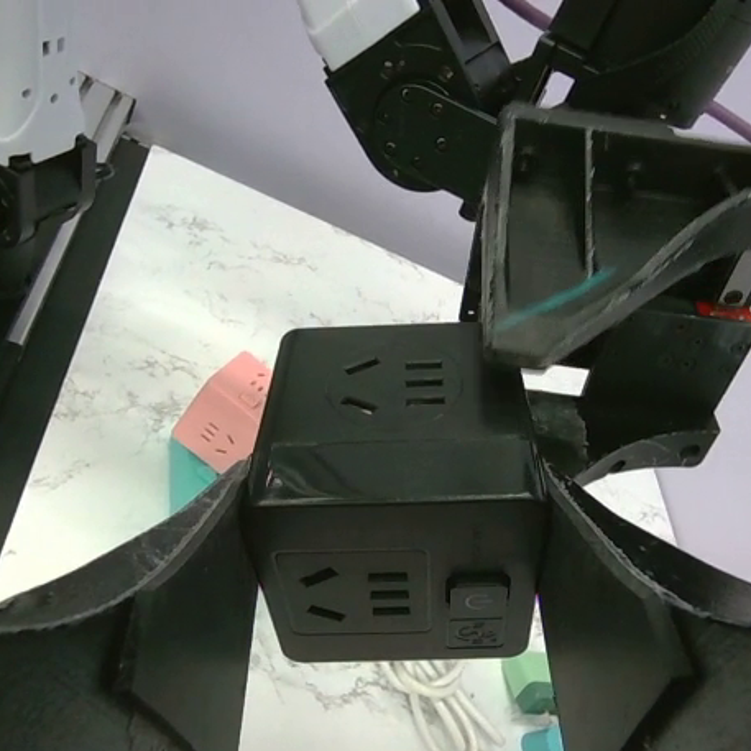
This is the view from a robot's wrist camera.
Question: From the viewpoint of the camera, is the pink plug to the right or left of the black cube socket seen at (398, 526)?
Answer: left

Question: Is the black cube socket narrow enough to fit between gripper fingers opened all the way to 100 mm? True or false?
Answer: true

Question: In camera depth, does carrying the pink plug to the black cube socket take it farther from the lens or closer to the lens?
Answer: closer

